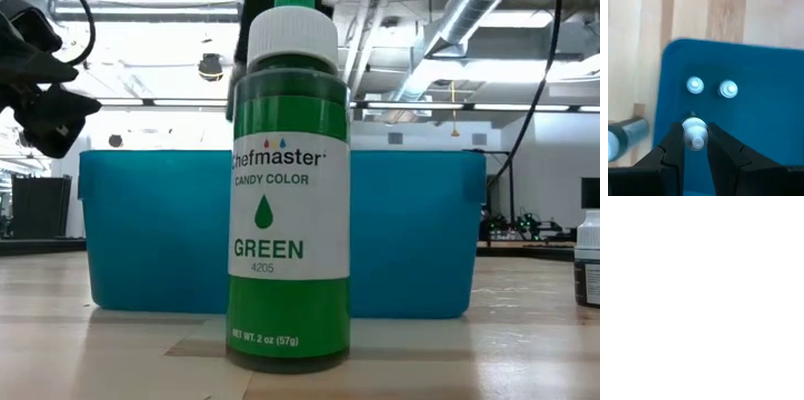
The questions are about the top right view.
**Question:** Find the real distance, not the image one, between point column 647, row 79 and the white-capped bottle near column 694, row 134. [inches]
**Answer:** 6.0 inches.

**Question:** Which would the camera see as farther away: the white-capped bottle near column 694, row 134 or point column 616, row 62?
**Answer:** Point column 616, row 62.

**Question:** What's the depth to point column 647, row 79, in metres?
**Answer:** 0.223 metres.

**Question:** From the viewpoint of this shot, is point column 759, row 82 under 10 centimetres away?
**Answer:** No.

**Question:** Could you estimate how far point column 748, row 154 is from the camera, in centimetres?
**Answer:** 6.9 centimetres.

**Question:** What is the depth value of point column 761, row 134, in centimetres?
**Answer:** 23.1 centimetres.

